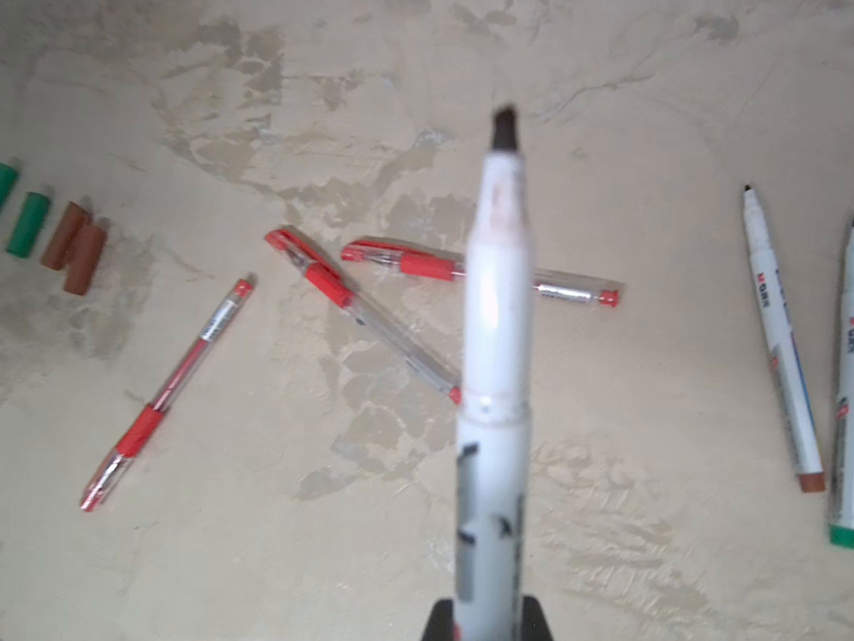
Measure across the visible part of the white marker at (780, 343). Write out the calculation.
Actual size ≈ 13.2 cm
Opposite edges: (744, 189), (815, 492)
Apparent size = √((815 − 744)² + (492 − 189)²) = 311 px
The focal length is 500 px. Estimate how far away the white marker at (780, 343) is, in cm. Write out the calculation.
Distance from the camera = focal length × actual size / apparent size = 500 × 13.2 / 311 = 21.2 cm
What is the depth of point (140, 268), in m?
0.317
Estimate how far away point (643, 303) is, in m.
0.245
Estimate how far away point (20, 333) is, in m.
0.329
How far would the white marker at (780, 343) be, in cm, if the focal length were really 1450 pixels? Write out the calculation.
Distance from the camera = focal length × actual size / apparent size = 1450 × 13.2 / 311 = 61.5 cm
